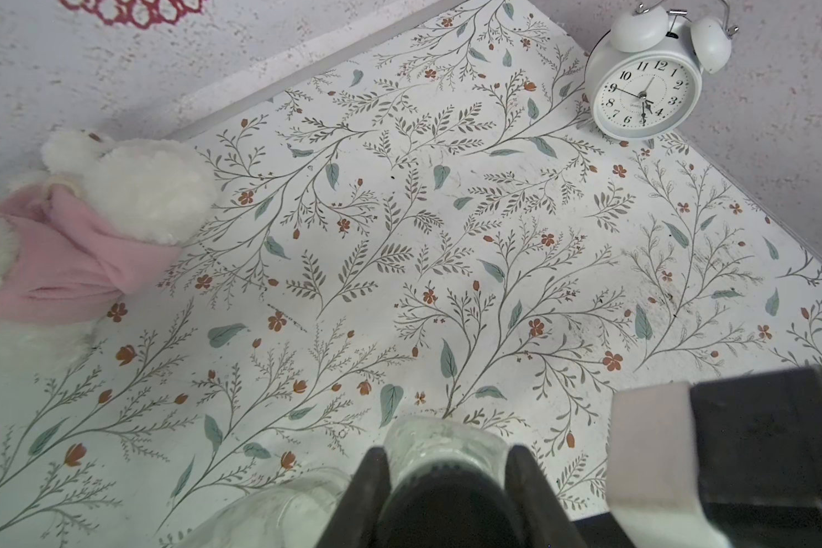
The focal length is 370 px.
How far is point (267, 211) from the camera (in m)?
0.37
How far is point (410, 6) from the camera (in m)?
0.51
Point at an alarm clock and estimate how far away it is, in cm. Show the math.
Position in the image: (653, 57)
Edge pixels: (611, 27), (700, 91)
Apparent size = sqrt((700 - 611)^2 + (91 - 27)^2) = 110 px
Physical size ≈ 10.6 cm
Distance = focal length * physical size / apparent size = 370 * 10.6 / 110 = 35.7 cm
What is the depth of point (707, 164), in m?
0.43
